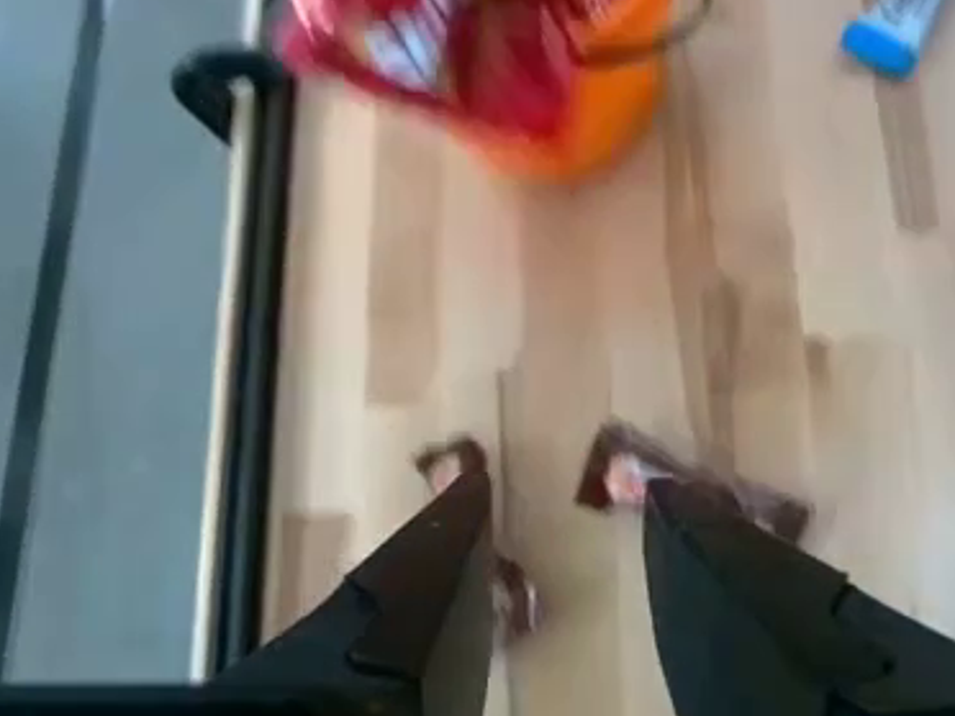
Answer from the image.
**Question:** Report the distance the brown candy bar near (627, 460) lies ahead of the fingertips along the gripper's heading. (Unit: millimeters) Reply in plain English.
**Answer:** The axial distance from the jaws to the brown candy bar near (627, 460) is 230mm.

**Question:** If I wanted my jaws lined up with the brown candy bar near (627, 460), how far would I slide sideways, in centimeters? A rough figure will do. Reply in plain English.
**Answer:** The lateral shift required before the jaws line up with the brown candy bar near (627, 460) is 5cm right.

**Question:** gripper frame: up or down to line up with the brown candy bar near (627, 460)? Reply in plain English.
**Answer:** To aim directly at the brown candy bar near (627, 460), the end effector must shift, in its own frame, down.

